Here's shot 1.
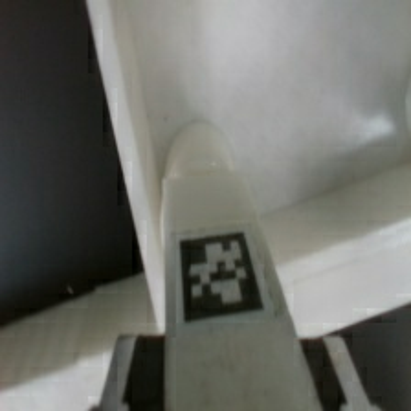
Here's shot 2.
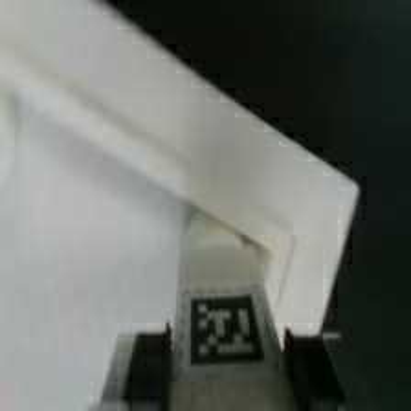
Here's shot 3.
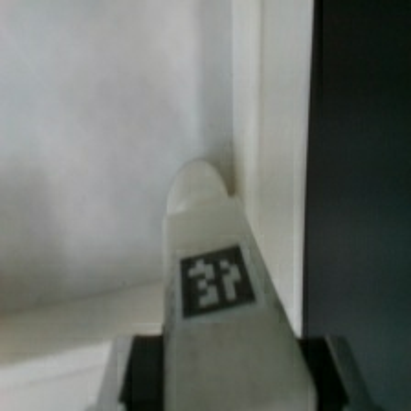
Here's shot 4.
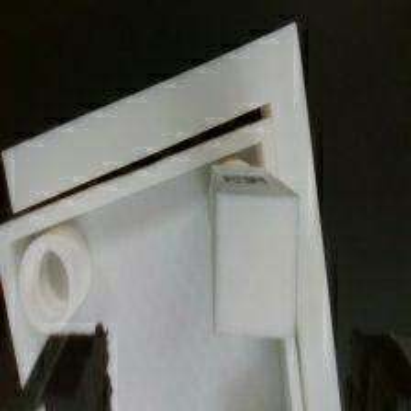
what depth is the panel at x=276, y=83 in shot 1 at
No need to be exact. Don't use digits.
One hundred thirty millimetres.
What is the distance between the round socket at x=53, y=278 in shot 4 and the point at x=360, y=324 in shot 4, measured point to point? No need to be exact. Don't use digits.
Two hundred eleven millimetres.
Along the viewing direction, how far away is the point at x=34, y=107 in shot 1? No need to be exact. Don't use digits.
One hundred twenty-seven millimetres.
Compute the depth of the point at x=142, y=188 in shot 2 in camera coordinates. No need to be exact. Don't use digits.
One hundred forty-five millimetres.
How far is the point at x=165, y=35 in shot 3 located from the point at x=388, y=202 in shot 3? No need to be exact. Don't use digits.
One hundred thirty-six millimetres.
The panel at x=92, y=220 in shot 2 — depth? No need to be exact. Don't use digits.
One hundred forty-six millimetres.
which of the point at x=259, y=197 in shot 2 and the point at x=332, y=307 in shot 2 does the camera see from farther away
The point at x=332, y=307 in shot 2.
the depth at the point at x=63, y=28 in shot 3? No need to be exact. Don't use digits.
One hundred twenty-eight millimetres.
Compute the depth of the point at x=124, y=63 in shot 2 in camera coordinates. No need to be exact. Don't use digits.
One hundred fourteen millimetres.
